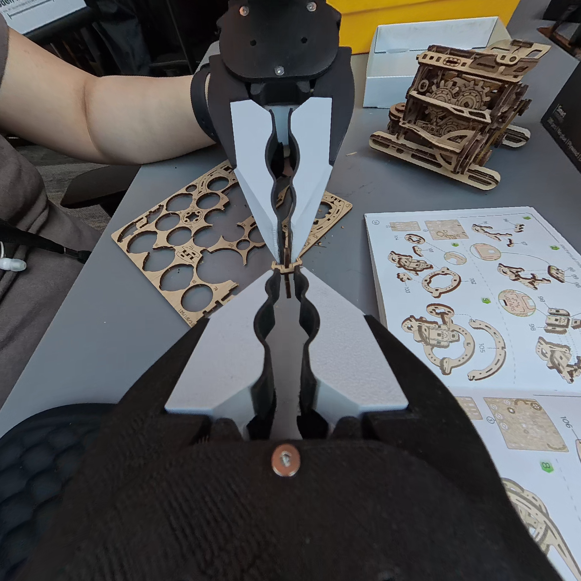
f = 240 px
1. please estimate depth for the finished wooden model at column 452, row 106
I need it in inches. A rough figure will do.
8 in.
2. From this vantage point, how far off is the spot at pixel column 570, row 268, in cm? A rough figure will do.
17 cm.
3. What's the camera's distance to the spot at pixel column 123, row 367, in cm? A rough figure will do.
18 cm.
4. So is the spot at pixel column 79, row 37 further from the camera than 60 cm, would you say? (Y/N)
Y.
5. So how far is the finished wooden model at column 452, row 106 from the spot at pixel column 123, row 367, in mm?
340 mm.
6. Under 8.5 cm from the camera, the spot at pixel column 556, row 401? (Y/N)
N.
